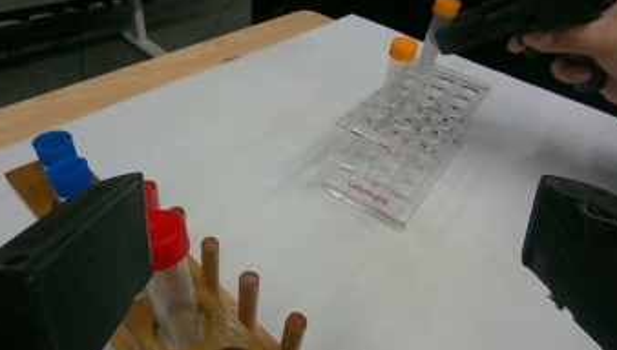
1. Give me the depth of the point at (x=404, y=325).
Close to 26 centimeters.
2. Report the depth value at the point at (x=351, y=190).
Around 34 centimeters.
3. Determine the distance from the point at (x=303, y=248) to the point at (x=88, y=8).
Just about 225 centimeters.
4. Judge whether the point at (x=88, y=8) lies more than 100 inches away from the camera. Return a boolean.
false
